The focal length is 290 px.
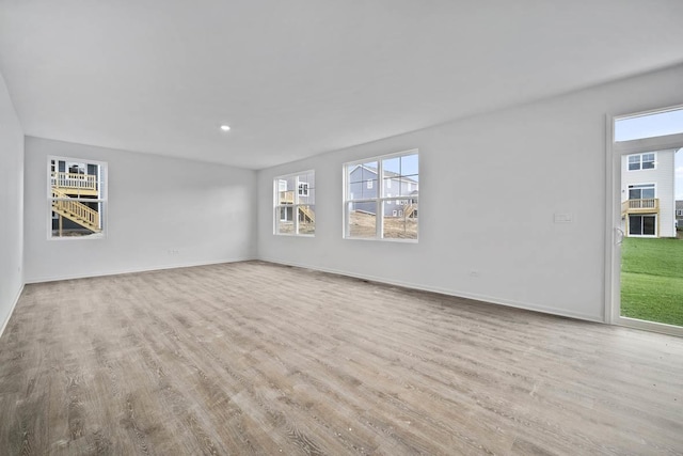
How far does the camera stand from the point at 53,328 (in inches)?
119

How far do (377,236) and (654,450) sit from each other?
4.25 meters

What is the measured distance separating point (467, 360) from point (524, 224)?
2.21 meters

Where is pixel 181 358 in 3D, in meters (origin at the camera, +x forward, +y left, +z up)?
(2.36, 1.31, -1.07)

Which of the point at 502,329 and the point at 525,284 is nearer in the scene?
the point at 502,329

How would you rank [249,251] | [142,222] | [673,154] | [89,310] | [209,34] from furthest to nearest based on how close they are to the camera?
1. [249,251]
2. [142,222]
3. [89,310]
4. [673,154]
5. [209,34]

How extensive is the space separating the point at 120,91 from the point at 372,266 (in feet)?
14.6

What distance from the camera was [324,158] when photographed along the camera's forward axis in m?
6.36

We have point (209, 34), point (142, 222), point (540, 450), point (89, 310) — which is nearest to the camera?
point (540, 450)

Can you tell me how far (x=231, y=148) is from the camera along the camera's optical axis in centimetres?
598

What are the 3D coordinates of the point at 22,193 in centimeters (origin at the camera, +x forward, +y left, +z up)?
(484, 535, 57)

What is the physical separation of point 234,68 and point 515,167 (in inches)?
140

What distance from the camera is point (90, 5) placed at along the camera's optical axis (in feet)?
6.60

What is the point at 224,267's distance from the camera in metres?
6.93

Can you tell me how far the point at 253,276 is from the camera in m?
5.86

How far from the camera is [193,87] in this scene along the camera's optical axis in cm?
323

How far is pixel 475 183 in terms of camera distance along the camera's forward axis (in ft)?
13.6

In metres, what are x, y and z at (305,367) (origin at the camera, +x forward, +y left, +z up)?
(2.21, 0.28, -1.08)

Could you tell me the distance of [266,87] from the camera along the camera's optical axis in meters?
3.25

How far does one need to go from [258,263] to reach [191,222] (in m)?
1.92

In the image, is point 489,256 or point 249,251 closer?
point 489,256

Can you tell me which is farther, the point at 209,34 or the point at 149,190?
the point at 149,190

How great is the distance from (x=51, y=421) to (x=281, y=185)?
659cm
